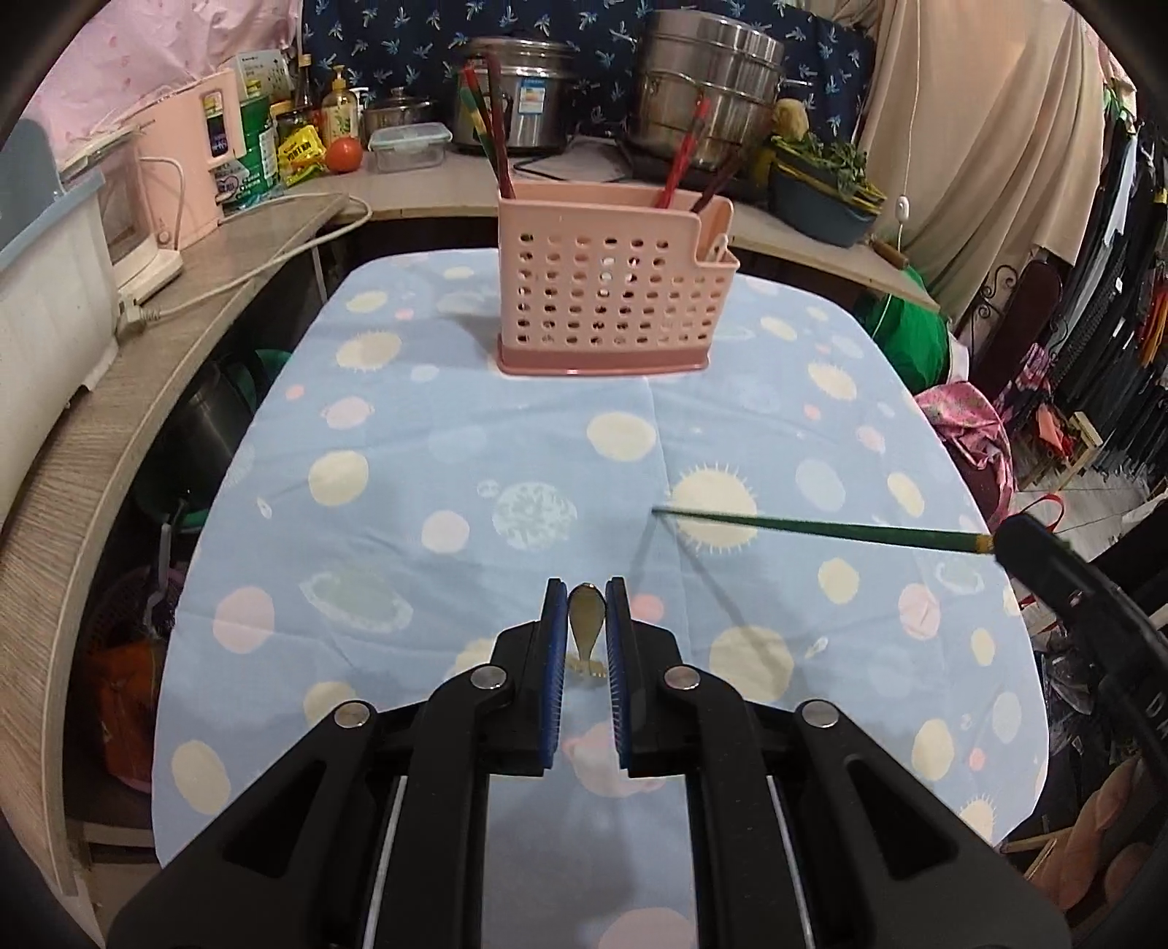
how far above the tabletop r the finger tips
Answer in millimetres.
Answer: ~111 mm
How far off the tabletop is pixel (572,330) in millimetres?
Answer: ~41 mm
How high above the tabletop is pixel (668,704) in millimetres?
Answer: ~154 mm
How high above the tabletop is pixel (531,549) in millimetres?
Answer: ~0 mm
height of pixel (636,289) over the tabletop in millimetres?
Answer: ~80 mm
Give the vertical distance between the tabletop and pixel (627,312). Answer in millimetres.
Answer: ~57 mm
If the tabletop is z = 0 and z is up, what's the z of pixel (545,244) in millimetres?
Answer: ~113 mm
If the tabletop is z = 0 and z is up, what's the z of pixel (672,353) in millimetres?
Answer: ~18 mm
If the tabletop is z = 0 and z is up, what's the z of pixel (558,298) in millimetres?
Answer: ~69 mm
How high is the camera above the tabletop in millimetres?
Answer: ~235 mm
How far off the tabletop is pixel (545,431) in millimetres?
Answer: ~0 mm
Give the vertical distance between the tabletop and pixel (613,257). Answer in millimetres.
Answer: ~105 mm
